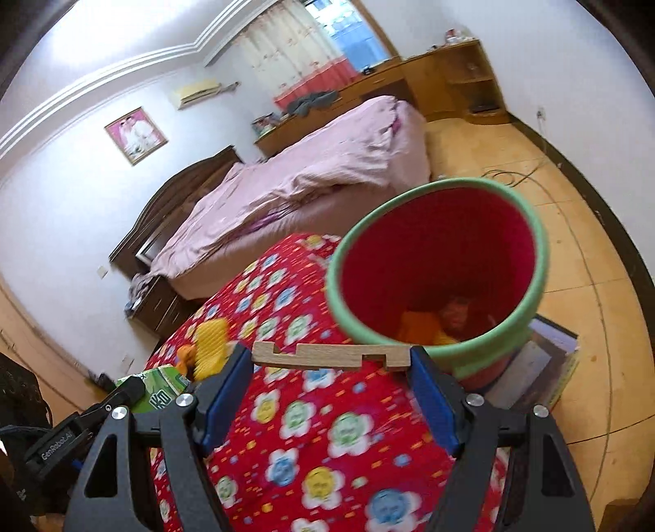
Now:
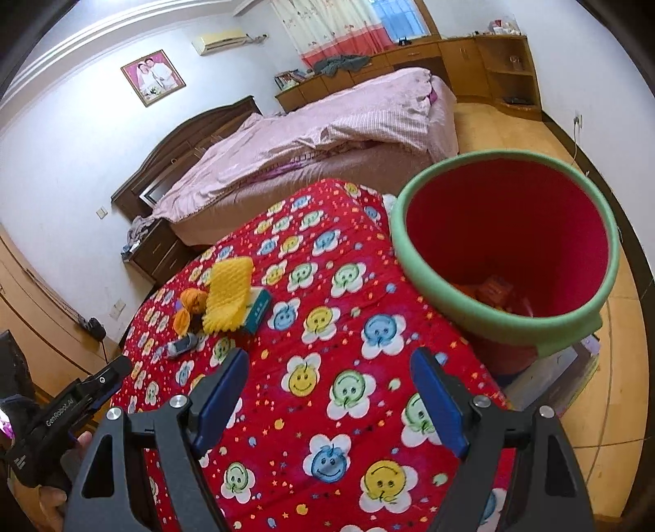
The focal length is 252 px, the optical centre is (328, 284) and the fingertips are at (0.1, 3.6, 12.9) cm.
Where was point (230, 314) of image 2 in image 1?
[213, 365]
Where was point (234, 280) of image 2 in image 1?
[213, 338]
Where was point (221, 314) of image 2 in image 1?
[207, 365]
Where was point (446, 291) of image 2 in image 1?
[370, 339]
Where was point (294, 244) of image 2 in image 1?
[262, 302]
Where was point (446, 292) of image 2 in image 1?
[371, 340]
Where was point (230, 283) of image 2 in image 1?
[211, 341]
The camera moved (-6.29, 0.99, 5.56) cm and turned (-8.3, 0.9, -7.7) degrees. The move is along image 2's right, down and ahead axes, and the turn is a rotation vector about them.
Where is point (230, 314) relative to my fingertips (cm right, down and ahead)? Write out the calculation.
Match in image 1: (213, 365)
Lens distortion: too large to triangulate
Depth ≈ 23.6 cm
Right of the camera ≈ -9.8 cm
Down from the camera ≈ 3.0 cm
Offset = (right, down, depth) - fingertips = (-9.8, 3.0, 23.6) - (0.1, 3.6, 12.9) = (-9.9, -0.6, 10.7) cm
Between the fingers? no
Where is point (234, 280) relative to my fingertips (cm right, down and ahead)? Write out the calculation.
Match in image 1: (213, 338)
Lens distortion: too large to triangulate
Depth ≈ 24.9 cm
Right of the camera ≈ -9.7 cm
Down from the camera ≈ -0.4 cm
Offset = (right, down, depth) - fingertips = (-9.7, -0.4, 24.9) - (0.1, 3.6, 12.9) = (-9.8, -4.0, 12.0) cm
Between the fingers? no
